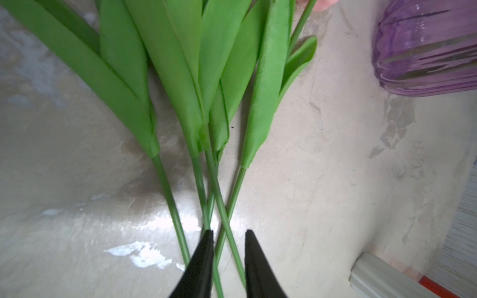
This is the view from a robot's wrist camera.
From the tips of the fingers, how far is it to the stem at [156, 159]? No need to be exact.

about 6 centimetres

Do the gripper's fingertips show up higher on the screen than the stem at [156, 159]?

no

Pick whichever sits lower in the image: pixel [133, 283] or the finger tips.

pixel [133, 283]

